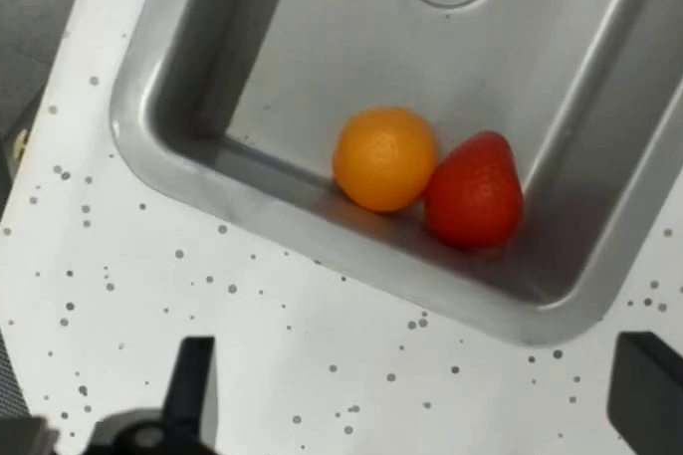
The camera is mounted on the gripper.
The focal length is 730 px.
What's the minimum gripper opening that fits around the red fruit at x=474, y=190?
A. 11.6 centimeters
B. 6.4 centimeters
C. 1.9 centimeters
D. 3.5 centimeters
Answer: D
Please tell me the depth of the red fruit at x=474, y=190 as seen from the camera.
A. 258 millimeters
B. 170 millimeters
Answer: A
